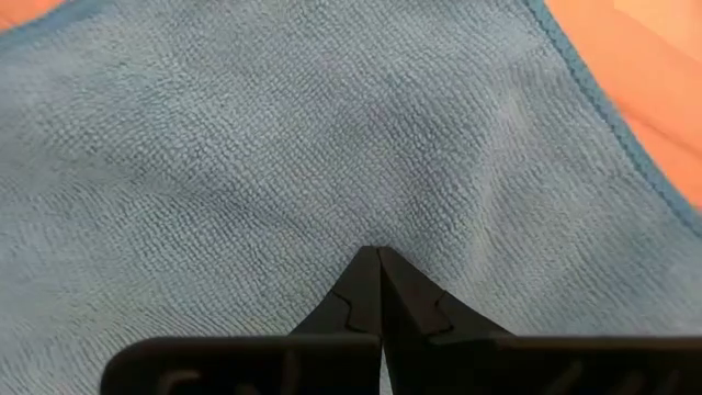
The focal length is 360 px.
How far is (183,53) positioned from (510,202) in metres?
0.113

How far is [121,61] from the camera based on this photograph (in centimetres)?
11.0

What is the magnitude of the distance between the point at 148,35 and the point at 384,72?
0.074 m

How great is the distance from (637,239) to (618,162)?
0.026 metres

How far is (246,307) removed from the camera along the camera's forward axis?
0.114 metres

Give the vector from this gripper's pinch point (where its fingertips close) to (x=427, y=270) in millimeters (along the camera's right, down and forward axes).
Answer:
(14, 4, 3)

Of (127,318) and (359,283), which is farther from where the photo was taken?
(127,318)

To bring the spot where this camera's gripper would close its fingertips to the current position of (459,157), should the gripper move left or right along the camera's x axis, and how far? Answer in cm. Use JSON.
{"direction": "right", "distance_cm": 2.3}

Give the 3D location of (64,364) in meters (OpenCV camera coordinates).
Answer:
(-0.092, 0.053, 0.114)

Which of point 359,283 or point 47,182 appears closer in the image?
point 359,283

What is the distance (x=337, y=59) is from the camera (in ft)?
0.363

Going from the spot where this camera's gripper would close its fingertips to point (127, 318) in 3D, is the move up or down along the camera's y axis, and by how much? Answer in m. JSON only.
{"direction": "down", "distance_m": 0.020}

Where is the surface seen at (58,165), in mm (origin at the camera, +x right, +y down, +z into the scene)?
(-90, -11, 109)

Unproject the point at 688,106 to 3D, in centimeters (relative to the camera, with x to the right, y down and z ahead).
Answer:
(10.3, -2.8, 10.7)

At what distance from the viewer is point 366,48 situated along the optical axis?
0.110 metres

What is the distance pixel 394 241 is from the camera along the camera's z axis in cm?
11.3

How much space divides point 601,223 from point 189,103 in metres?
0.136

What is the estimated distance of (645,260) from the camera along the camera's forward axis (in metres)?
0.113

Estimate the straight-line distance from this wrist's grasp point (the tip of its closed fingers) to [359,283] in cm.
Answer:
3.1

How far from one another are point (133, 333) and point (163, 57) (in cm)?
8.9

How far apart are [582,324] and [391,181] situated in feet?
0.258

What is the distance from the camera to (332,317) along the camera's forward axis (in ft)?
0.210

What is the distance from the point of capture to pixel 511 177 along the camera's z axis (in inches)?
4.42

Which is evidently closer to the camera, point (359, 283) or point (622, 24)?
point (359, 283)

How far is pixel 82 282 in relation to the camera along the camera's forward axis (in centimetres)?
11.4
